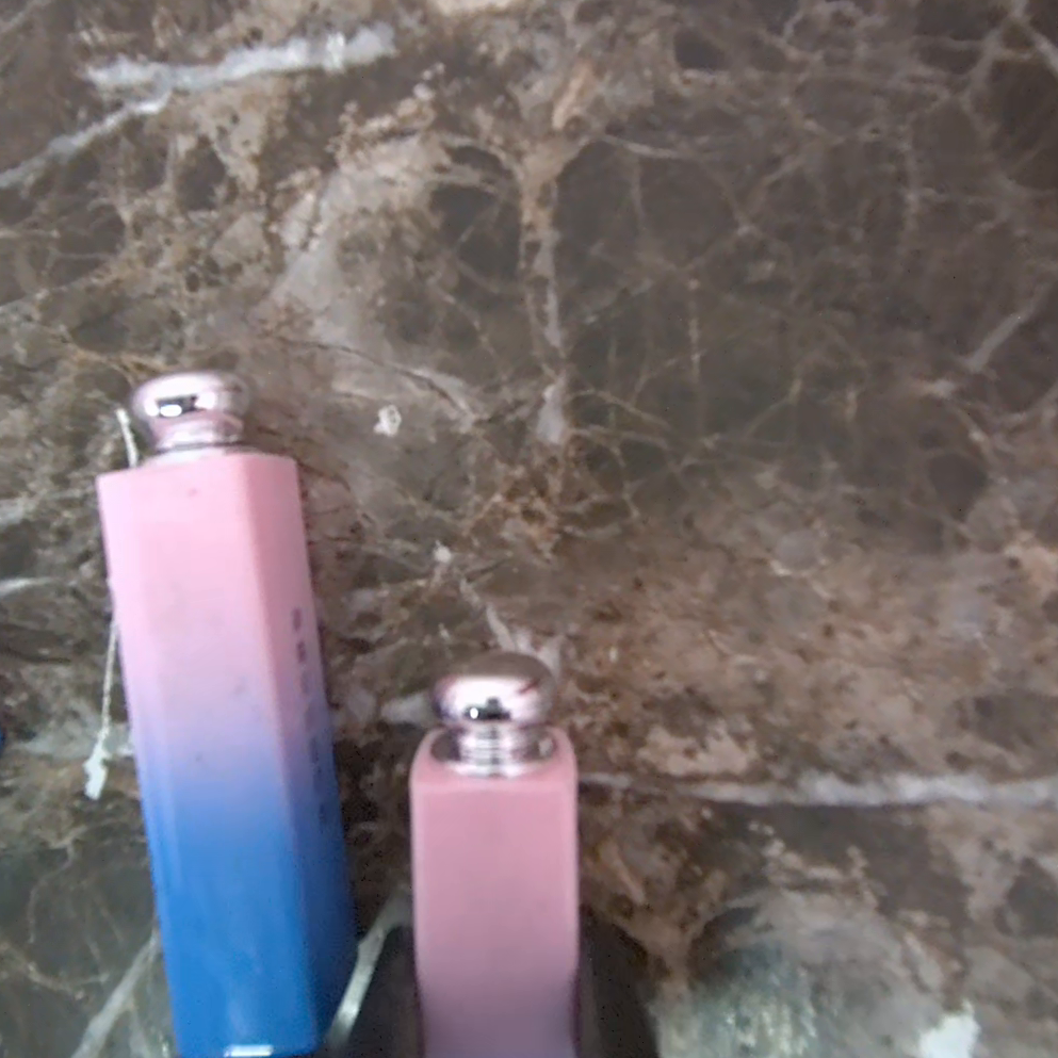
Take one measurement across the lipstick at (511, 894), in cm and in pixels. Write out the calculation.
Physical span ≈ 1.9 cm
Edges: (413, 896), (579, 894)
Apparent span = sqrt((579 - 413)^2 + (896 - 894)^2) = 166 px
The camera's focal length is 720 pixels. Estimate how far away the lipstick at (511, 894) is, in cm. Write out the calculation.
Distance = focal length * physical span / apparent span = 720 * 1.9 / 166 = 8.2 cm
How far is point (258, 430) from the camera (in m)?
0.11
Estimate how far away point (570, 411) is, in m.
0.10
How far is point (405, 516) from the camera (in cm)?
10.6
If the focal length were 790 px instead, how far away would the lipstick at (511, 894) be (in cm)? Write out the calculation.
Distance = focal length * physical span / apparent span = 790 * 1.9 / 166 = 9.0 cm
